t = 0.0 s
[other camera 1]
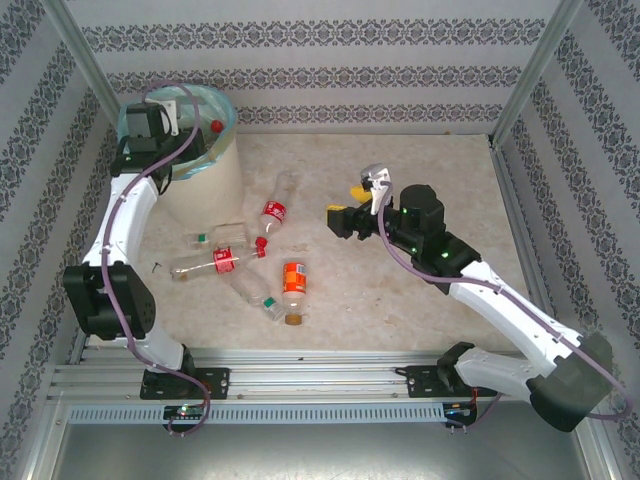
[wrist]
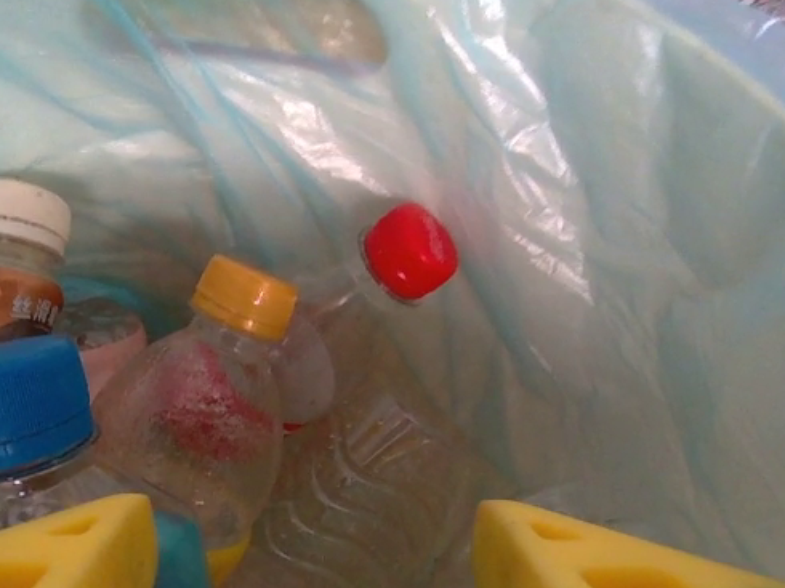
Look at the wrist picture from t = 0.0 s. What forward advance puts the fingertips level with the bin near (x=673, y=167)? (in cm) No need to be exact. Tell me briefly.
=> That'd be 7 cm.
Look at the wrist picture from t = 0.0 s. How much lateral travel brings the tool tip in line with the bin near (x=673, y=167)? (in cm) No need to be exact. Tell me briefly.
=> Roughly 8 cm to the right.
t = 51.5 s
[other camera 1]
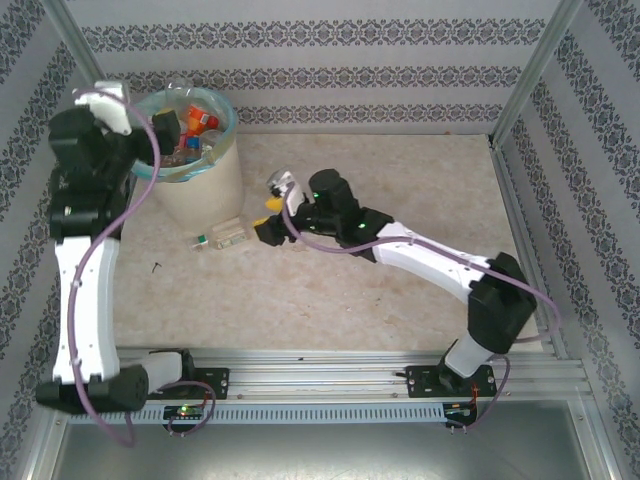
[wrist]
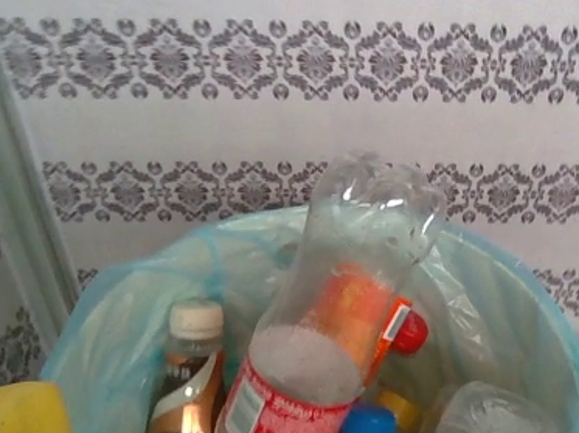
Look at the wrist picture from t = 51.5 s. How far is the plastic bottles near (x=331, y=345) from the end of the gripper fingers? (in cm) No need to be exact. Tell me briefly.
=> 23 cm from the fingertips.
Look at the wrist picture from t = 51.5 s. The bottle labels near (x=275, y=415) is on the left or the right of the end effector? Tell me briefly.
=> I'm going with left.
